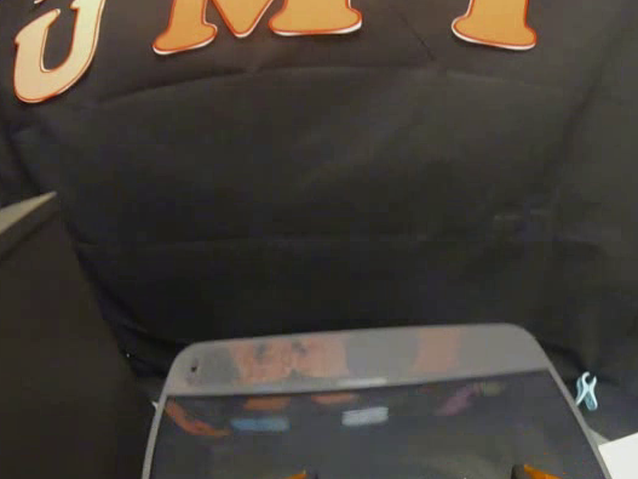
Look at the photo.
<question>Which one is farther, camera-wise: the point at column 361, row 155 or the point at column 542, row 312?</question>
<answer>the point at column 542, row 312</answer>
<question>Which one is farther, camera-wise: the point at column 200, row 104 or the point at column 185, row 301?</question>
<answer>the point at column 185, row 301</answer>
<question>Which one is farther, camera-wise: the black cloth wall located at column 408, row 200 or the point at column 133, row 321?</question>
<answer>the point at column 133, row 321</answer>
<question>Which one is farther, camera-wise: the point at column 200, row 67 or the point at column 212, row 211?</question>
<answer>the point at column 212, row 211</answer>
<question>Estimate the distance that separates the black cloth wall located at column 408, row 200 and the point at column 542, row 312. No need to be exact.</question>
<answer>490mm</answer>
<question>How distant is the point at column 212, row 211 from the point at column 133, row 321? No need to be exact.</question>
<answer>450mm</answer>
